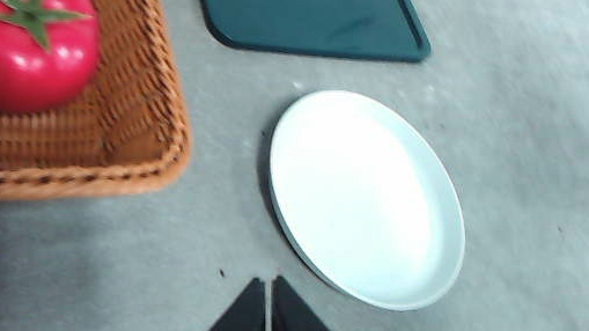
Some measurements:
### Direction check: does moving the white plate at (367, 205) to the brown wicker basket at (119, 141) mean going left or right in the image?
Left

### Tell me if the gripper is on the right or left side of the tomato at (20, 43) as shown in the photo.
Right

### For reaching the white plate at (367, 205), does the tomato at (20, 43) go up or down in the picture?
Down

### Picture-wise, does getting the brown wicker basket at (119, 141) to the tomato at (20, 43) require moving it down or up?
Up

